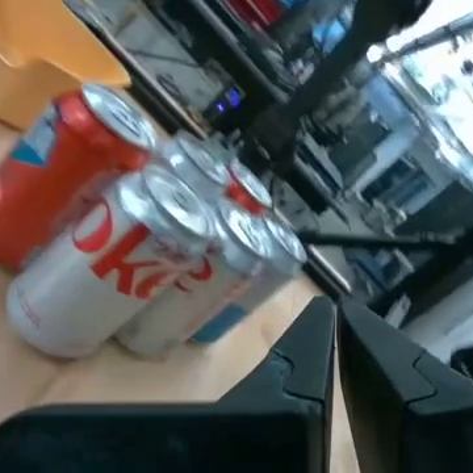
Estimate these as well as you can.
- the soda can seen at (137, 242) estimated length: 12.5cm
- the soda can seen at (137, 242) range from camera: 21.6cm
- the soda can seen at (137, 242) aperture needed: 5.8cm
